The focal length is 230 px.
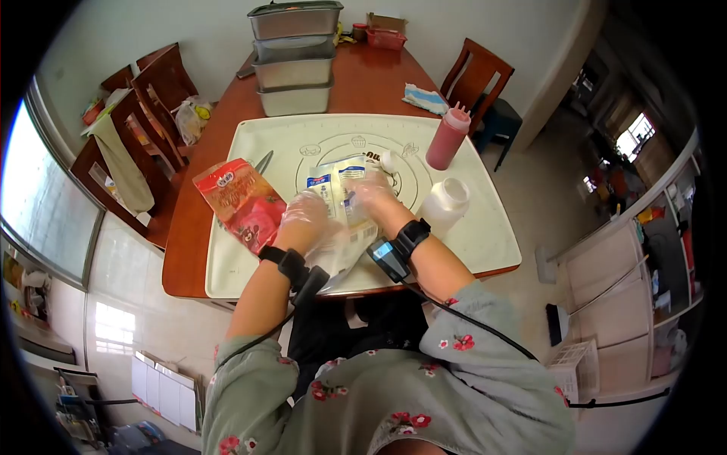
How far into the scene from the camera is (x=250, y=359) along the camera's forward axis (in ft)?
0.680

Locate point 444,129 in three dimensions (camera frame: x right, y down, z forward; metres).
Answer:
(0.198, -0.223, 0.459)

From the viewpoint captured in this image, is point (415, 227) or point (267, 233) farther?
point (267, 233)

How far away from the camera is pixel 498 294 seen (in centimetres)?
139.1

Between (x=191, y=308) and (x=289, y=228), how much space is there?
0.955m

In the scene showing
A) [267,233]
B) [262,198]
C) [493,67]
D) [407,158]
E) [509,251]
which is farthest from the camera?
[493,67]

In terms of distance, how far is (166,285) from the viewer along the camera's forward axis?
35.5 centimetres

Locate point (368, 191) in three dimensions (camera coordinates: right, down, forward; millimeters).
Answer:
(21, -64, 386)

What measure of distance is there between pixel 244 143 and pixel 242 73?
519mm

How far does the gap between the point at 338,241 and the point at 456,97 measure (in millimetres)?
1425

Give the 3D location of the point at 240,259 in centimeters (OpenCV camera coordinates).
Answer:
(-21.8, 5.6, 40.3)

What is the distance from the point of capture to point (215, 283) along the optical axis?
0.372 m

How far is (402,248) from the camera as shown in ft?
1.116

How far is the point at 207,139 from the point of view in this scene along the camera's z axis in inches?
21.35

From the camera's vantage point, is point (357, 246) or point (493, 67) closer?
point (357, 246)

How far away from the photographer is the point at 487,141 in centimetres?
154.2

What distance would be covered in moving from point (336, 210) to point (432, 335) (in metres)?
0.294

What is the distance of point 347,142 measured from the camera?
567mm

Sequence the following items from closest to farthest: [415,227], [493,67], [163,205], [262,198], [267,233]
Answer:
[415,227]
[267,233]
[262,198]
[163,205]
[493,67]

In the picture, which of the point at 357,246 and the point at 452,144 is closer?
the point at 357,246

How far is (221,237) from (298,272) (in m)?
0.224

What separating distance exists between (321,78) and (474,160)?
0.485m

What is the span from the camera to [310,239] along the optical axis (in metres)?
0.332
